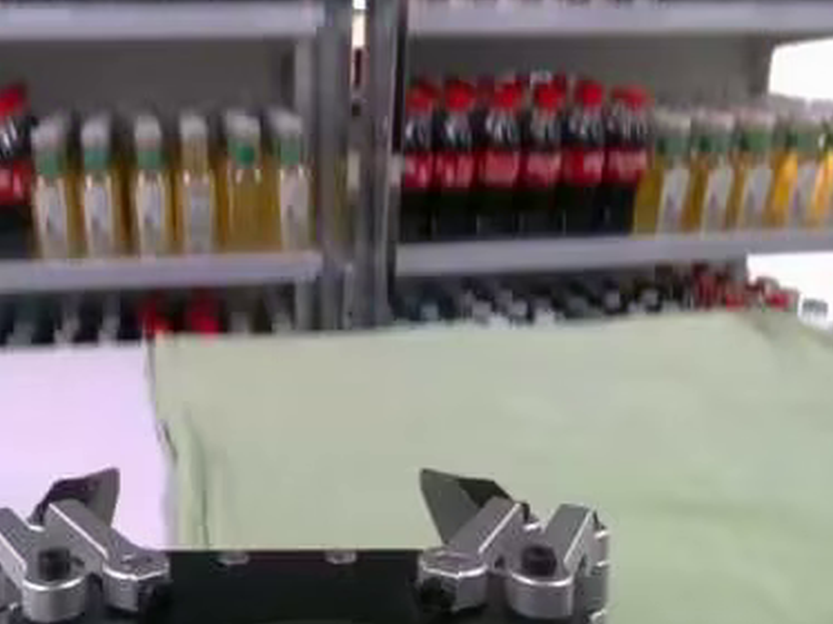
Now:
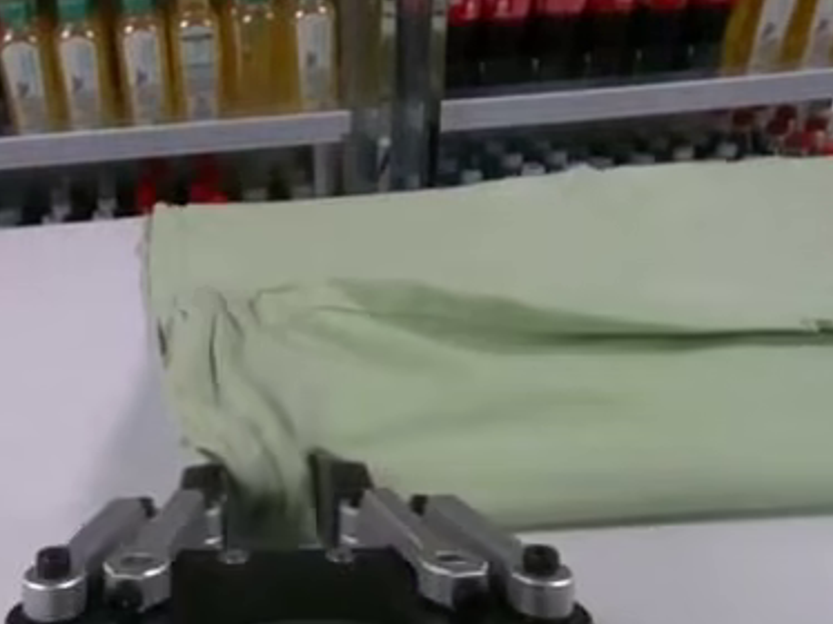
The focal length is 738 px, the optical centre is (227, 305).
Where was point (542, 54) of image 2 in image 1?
[483, 214]
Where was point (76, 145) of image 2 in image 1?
[91, 274]
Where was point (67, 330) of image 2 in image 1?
[97, 420]
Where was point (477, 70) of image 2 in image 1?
[430, 225]
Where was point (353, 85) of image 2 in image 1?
[326, 233]
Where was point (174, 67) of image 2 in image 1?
[177, 214]
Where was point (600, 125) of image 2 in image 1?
[543, 271]
